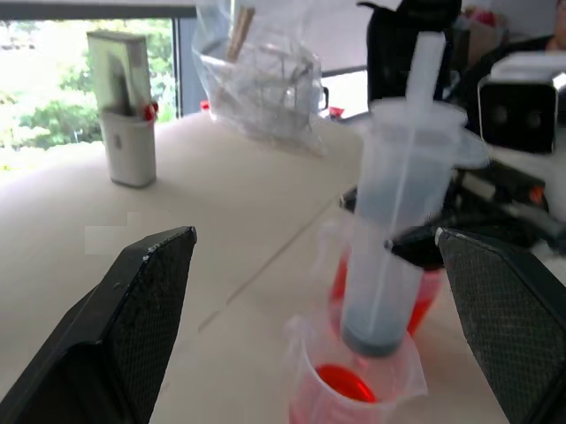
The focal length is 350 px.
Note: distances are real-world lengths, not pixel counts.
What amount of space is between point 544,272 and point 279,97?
54.5cm

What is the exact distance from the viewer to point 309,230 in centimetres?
45.5

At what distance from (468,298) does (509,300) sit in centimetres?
1.7

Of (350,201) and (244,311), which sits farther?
(244,311)

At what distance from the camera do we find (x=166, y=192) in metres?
0.487

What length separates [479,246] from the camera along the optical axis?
8.0 cm

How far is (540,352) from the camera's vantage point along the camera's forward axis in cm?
6.1

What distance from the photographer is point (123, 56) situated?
1.255ft

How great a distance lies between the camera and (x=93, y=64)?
398 mm

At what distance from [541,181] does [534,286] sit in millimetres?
146

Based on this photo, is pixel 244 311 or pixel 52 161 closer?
pixel 244 311

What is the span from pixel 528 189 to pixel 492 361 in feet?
0.426

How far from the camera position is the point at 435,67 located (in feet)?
0.493

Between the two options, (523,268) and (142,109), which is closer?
(523,268)

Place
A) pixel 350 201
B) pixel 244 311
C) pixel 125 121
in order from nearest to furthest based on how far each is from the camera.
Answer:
pixel 350 201
pixel 244 311
pixel 125 121

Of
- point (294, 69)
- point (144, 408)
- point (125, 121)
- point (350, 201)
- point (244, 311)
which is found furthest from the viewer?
point (294, 69)

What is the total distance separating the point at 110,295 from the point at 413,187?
0.441ft

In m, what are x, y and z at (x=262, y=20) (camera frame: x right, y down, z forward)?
(-0.032, -0.291, 0.523)

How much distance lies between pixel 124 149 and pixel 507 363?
469mm

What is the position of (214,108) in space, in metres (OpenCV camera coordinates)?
(-0.134, -0.204, 0.676)

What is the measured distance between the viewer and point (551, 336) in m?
0.061

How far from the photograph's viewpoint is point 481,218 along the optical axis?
0.176m

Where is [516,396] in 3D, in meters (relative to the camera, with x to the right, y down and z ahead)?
(0.045, 0.036, 0.067)
